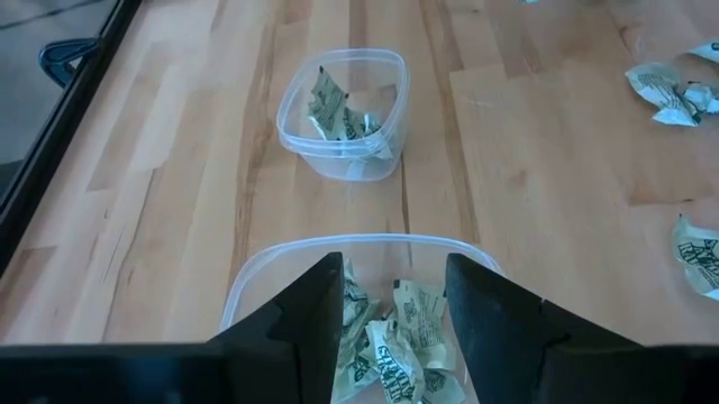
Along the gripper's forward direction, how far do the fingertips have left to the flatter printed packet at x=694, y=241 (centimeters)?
7.7 centimeters

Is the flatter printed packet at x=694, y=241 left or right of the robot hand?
right

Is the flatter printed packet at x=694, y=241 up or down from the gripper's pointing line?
down

